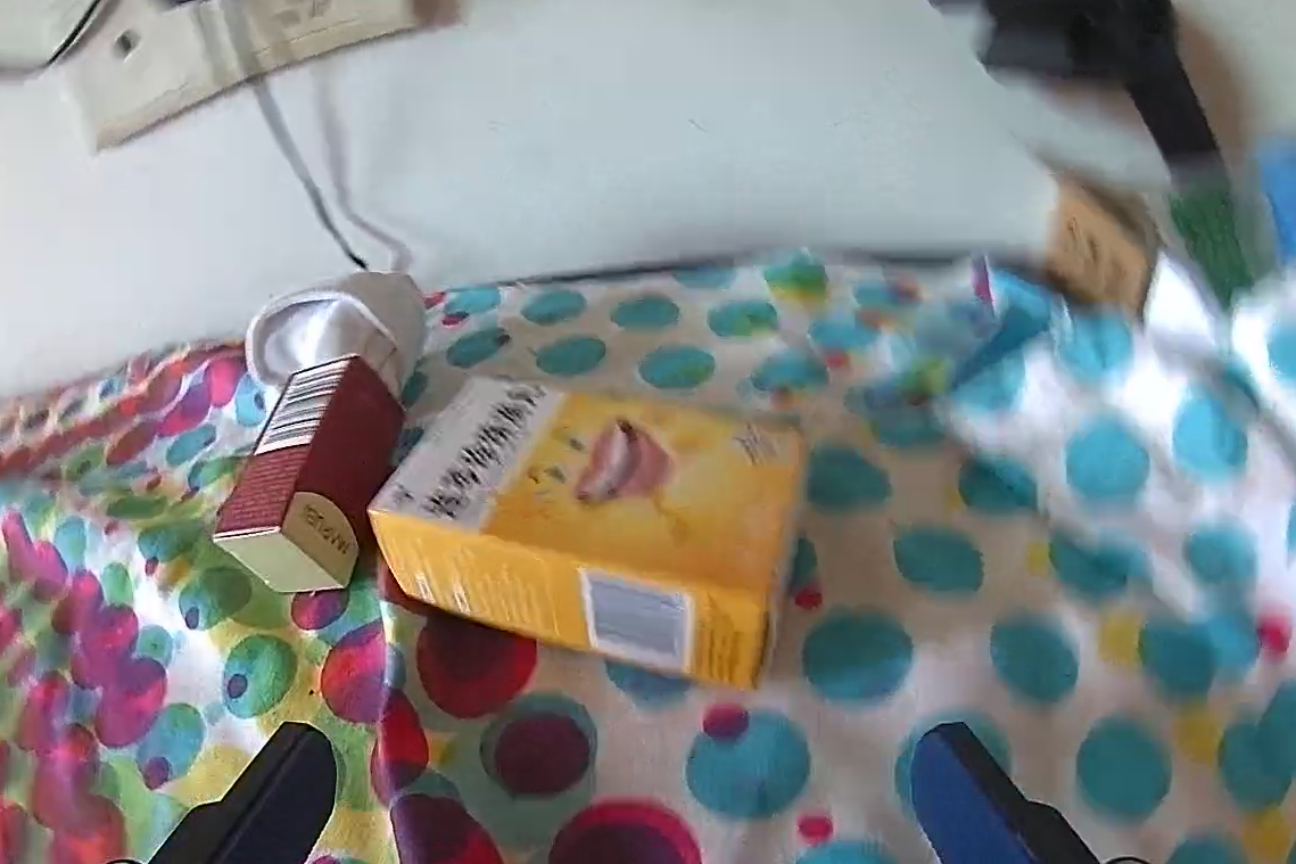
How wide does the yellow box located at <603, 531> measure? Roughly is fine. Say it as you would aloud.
six centimetres
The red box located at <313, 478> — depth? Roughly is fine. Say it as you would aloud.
seventeen centimetres
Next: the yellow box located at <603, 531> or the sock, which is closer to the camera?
the yellow box
